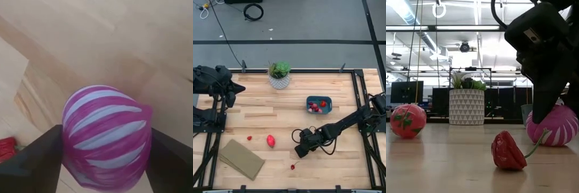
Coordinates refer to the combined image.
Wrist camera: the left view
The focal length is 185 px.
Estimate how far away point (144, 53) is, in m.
0.10
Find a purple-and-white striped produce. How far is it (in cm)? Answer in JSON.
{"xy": [106, 132], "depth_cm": 8.0}
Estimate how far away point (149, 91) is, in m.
0.10
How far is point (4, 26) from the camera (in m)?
0.14
